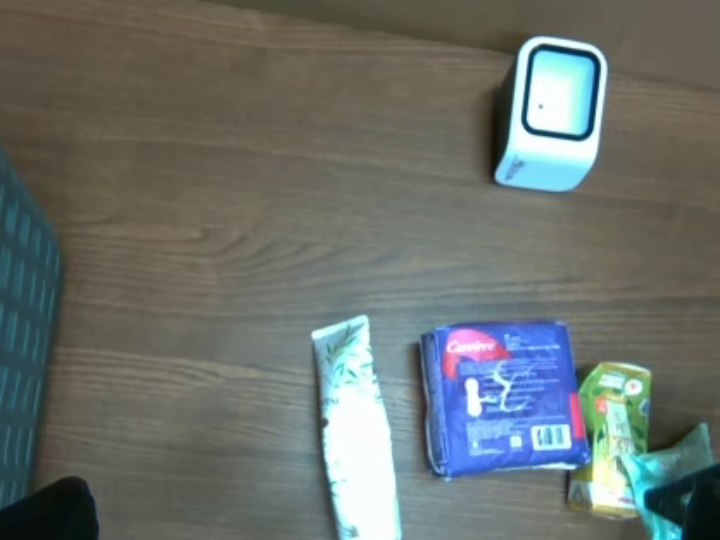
If the robot was trying to centre the tissue pack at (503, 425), did its aim overshoot to the left?
A: no B: yes
B

Suppose the photo fades out column by column, beginning on the left. Is the tissue pack gone before the middle of the picture?
A: no B: yes
A

